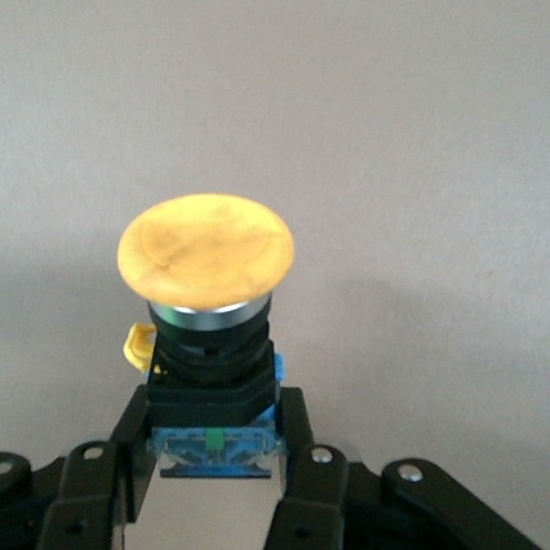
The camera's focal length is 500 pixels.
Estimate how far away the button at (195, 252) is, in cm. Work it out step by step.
True size ≈ 3.7 cm
Opposite edges: (116, 252), (295, 252)
Apparent size = 295 - 116 = 179 px
Depth = focal length · true size / apparent size = 500 · 3.7 / 179 = 10.3 cm
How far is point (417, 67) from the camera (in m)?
0.214
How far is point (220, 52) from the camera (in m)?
0.227
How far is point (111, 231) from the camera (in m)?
0.231
